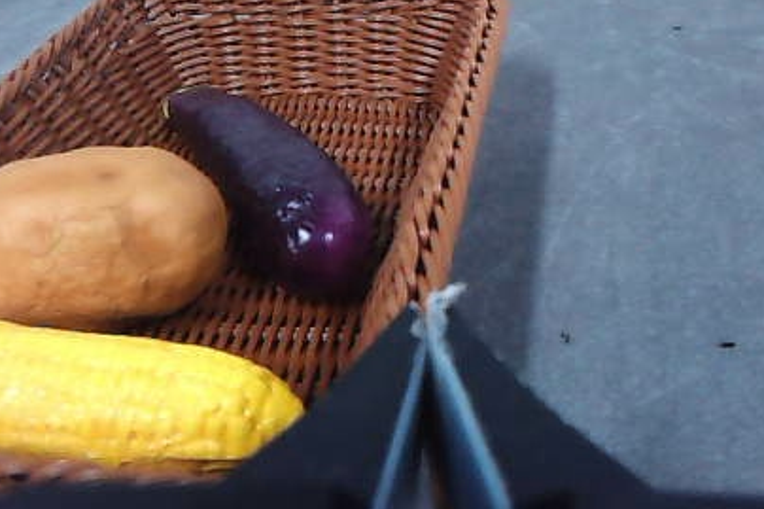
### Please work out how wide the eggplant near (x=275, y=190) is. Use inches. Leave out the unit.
1.5

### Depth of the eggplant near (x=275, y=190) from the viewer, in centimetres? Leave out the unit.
28.0

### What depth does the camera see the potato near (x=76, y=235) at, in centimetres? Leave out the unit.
25.0

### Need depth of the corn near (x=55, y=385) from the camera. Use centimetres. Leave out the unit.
21.8

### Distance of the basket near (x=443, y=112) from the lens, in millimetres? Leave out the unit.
310

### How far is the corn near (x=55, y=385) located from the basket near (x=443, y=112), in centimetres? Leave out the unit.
15.4

